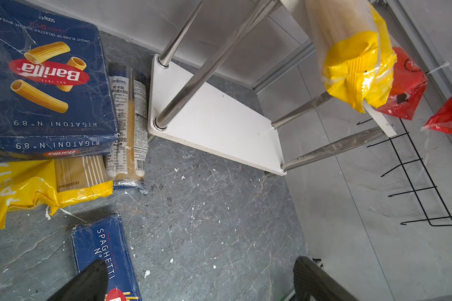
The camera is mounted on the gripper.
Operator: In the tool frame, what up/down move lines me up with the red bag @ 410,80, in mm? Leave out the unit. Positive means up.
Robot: 65
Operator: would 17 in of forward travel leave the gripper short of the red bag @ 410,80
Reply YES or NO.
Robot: NO
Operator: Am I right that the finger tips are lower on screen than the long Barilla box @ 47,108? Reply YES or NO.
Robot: YES
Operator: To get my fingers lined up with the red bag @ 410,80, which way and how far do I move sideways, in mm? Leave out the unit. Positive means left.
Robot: -260
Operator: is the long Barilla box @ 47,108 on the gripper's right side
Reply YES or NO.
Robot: NO
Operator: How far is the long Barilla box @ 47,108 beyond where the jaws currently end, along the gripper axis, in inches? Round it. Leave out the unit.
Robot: 8
